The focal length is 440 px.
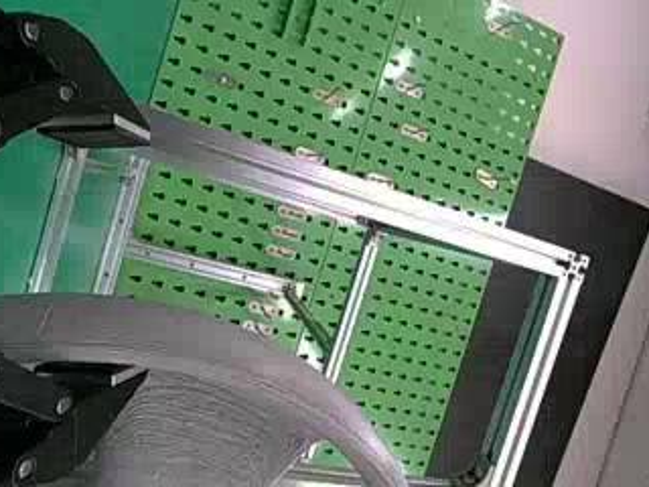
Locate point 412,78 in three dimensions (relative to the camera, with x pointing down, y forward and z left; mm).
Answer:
(-432, 1139, -232)

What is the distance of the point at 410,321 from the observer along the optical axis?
1.226 m

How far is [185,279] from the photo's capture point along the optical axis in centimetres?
105.5

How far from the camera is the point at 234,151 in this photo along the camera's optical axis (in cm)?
24.3

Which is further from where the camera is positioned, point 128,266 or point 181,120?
point 128,266

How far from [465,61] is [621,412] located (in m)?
1.425

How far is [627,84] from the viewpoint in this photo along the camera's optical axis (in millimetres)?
1428

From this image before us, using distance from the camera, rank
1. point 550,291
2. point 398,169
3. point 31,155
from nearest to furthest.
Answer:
point 550,291 < point 31,155 < point 398,169

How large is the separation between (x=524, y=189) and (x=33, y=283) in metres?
1.274

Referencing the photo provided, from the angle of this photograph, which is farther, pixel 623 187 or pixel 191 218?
pixel 623 187

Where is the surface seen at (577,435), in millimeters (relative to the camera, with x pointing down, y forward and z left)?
(701, 1559, -924)

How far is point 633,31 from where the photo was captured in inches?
55.38

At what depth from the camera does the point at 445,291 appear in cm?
124.3

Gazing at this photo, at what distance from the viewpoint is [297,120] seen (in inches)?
42.39

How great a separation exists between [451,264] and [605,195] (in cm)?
64.9

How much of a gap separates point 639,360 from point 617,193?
0.653 m

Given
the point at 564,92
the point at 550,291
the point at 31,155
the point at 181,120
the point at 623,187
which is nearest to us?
the point at 181,120

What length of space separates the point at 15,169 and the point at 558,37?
4.470 feet

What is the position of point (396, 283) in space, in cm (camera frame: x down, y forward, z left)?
(10.9, 120.0, -19.9)

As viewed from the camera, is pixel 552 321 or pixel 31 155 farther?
pixel 31 155

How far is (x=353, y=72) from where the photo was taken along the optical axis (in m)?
1.097

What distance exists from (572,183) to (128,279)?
52.73 inches

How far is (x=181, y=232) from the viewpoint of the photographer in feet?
3.407
